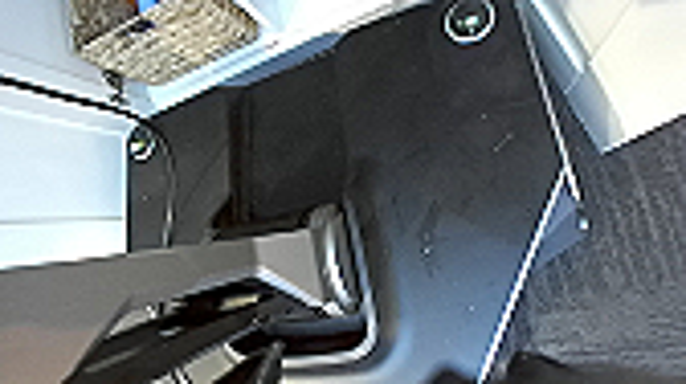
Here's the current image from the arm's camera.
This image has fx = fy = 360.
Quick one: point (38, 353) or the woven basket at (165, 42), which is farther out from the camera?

The woven basket at (165, 42).

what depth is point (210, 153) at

55.8 cm.

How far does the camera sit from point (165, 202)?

58.1 cm.

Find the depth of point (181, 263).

22.7 cm.

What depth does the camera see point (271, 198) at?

52.8 cm.

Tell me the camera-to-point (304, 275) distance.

33.2 cm.

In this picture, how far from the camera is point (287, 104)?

56.2 cm.

